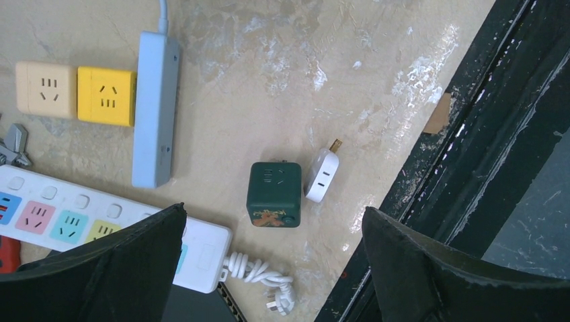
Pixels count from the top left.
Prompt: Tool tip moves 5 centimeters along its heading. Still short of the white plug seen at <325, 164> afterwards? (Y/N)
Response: Y

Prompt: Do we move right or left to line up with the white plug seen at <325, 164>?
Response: right

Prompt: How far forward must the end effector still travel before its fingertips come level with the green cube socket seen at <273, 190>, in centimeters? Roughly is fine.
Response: approximately 10 centimeters

